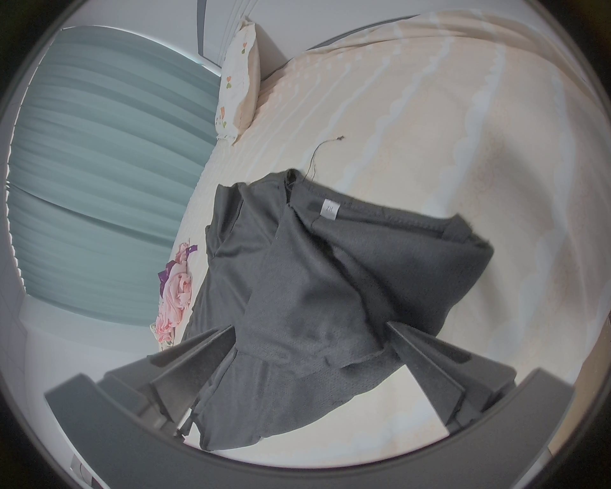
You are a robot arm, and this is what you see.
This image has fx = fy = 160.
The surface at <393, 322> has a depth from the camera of 3in.
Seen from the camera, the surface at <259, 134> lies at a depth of 13in.
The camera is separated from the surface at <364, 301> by 4in.
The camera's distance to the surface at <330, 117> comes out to 7in.
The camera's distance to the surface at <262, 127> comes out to 14in.
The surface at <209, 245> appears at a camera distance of 12in.
